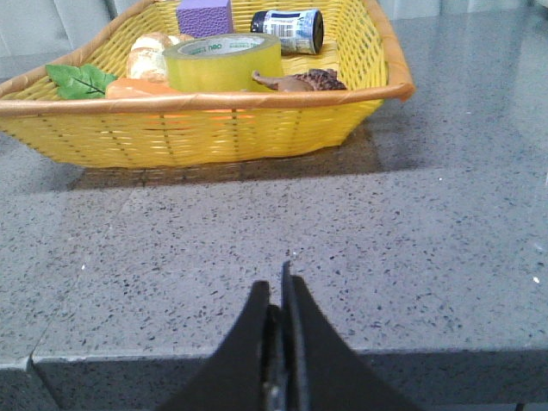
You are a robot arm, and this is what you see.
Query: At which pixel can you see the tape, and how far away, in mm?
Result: <224, 60>, 358 mm
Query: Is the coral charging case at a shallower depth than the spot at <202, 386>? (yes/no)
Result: I can't see the coral charging case here.
